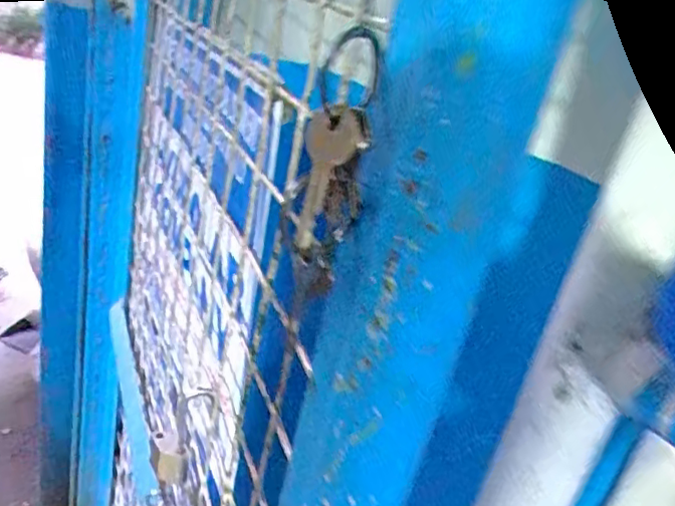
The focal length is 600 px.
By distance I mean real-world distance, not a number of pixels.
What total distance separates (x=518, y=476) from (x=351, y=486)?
0.14m

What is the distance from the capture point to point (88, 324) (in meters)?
1.10

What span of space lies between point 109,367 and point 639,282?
1.05 meters

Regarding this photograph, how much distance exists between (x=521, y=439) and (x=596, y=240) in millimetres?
118

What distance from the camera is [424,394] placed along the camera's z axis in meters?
0.22

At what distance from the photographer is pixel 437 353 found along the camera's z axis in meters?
0.21

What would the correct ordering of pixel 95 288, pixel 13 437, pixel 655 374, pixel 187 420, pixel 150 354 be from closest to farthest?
pixel 655 374
pixel 187 420
pixel 150 354
pixel 95 288
pixel 13 437

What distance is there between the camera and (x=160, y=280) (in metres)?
0.74

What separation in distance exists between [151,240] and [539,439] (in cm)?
57.5

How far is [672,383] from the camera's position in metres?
0.26

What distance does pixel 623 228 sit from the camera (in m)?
0.27

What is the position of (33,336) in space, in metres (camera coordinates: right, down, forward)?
(-1.165, 0.322, 2.293)

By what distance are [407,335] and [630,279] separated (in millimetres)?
125

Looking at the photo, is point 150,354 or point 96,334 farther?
point 96,334

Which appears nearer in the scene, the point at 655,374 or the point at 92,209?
the point at 655,374

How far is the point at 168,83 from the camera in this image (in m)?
0.67

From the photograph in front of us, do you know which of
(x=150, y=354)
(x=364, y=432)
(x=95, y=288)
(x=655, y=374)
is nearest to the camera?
(x=364, y=432)

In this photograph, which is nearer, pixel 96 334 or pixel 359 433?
pixel 359 433

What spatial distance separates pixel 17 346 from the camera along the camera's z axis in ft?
7.50

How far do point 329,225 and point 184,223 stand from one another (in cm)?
39.5

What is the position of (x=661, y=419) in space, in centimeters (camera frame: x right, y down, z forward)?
(14.4, 7.4, 26.5)

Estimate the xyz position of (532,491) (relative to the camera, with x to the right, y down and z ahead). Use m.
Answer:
(0.108, 0.131, 0.329)

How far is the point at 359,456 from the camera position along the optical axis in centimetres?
22.1
